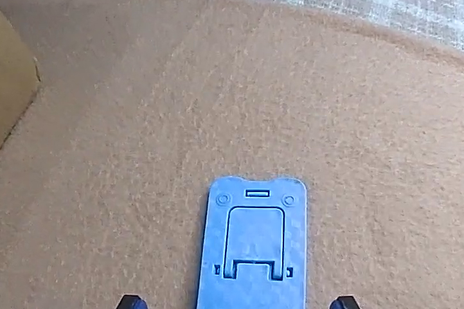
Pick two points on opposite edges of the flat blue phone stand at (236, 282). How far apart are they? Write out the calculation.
Real size ≈ 3.7 cm
Opposite edges: (198, 280), (306, 286)
Size in pixels = √((306 − 198)² + (286 − 280)²) = 108 px
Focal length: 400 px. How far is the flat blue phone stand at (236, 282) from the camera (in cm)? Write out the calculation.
Depth = focal length × real size / size in pixels = 400 × 3.7 / 108 = 13.7 cm
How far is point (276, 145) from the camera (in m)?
0.16
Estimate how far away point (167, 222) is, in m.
0.15
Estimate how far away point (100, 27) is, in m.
0.21
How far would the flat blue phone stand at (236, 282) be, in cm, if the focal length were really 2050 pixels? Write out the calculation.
Depth = focal length × real size / size in pixels = 2050 × 3.7 / 108 = 70.2 cm
